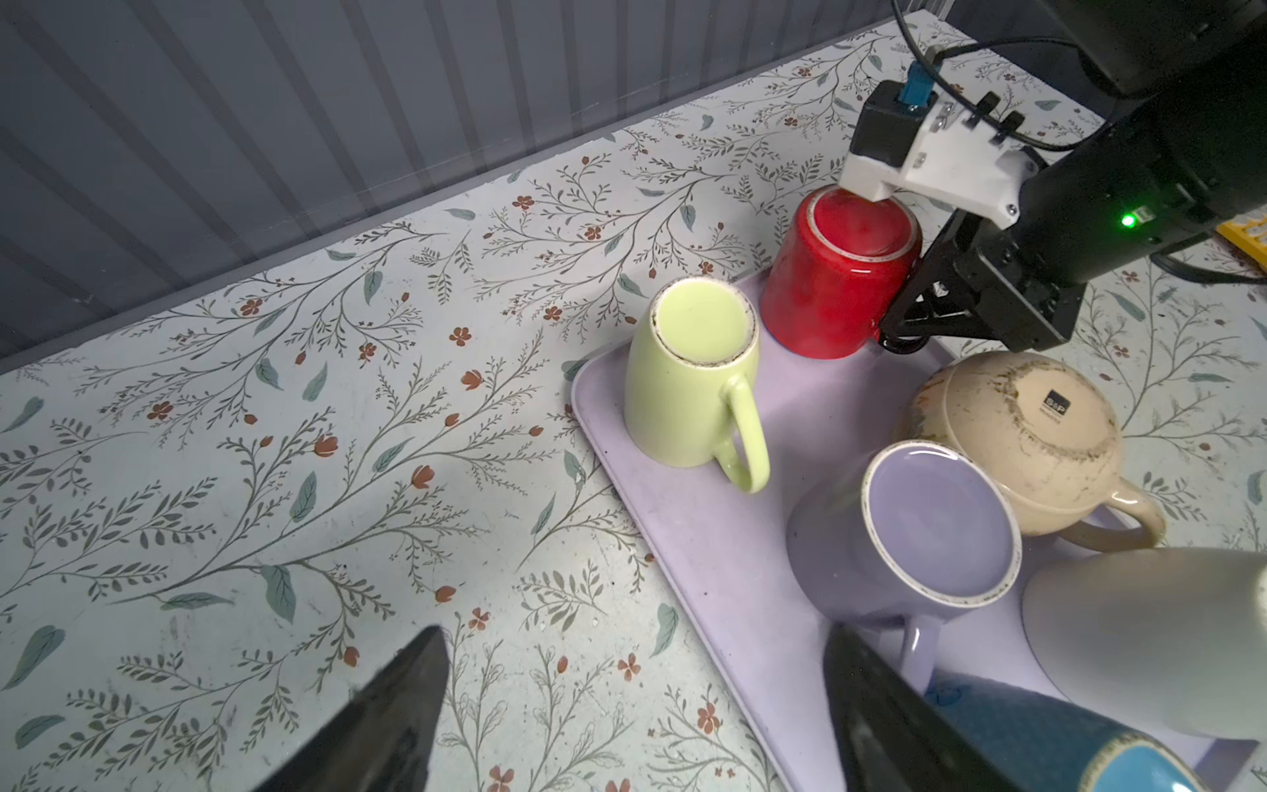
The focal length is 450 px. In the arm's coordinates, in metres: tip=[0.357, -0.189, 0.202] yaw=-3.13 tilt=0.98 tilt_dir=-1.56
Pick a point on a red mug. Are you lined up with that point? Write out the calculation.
Red mug: at (830, 288)
Where the gripper would land, going straight down: (634, 662)
Gap right in the image ~ 0.129 m
Gap up in the image ~ 0.196 m
Image right, in the arm's axes = (cos(yaw), sin(yaw)) = (cos(-3.13), sin(-3.13)) = (-1.000, -0.012)
Image up, in the arm's axes = (-sin(yaw), cos(yaw)) = (0.012, -1.000)
Move = gap right * image right + gap up * image up = 0.129 * (-1.000, -0.012) + 0.196 * (0.012, -1.000) = (-0.127, -0.198) m
Goal = tip + move = (0.357, -0.189) + (-0.127, -0.198) = (0.230, -0.387) m
Length of the move = sqrt((-0.127)**2 + (-0.198)**2) = 0.235 m
Lined up (within 0.02 m)? 0.235 >= 0.02, so no
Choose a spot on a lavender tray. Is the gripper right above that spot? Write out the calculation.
Lavender tray: at (700, 535)
Where the gripper would land, going straight down: (634, 662)
Gap right in the image ~ 0.044 m
Gap up in the image ~ 0.066 m
Image right, in the arm's axes = (cos(yaw), sin(yaw)) = (cos(-3.13), sin(-3.13)) = (-1.000, -0.012)
Image up, in the arm's axes = (-sin(yaw), cos(yaw)) = (0.012, -1.000)
Move = gap right * image right + gap up * image up = 0.044 * (-1.000, -0.012) + 0.066 * (0.012, -1.000) = (-0.043, -0.067) m
Goal = tip + move = (0.357, -0.189) + (-0.043, -0.067) = (0.314, -0.256) m
Length of the move = sqrt((-0.043)**2 + (-0.067)**2) = 0.080 m
Lined up (within 0.02 m)? 0.080 >= 0.02, so no
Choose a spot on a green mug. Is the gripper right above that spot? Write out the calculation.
Green mug: at (685, 391)
Where the gripper would land, going straight down: (634, 662)
Gap right in the image ~ 0.029 m
Gap up in the image ~ 0.116 m
Image right, in the arm's axes = (cos(yaw), sin(yaw)) = (cos(-3.13), sin(-3.13)) = (-1.000, -0.012)
Image up, in the arm's axes = (-sin(yaw), cos(yaw)) = (0.012, -1.000)
Move = gap right * image right + gap up * image up = 0.029 * (-1.000, -0.012) + 0.116 * (0.012, -1.000) = (-0.028, -0.116) m
Goal = tip + move = (0.357, -0.189) + (-0.028, -0.116) = (0.329, -0.305) m
Length of the move = sqrt((-0.028)**2 + (-0.116)**2) = 0.119 m
Lined up (within 0.02 m)? 0.119 >= 0.02, so no
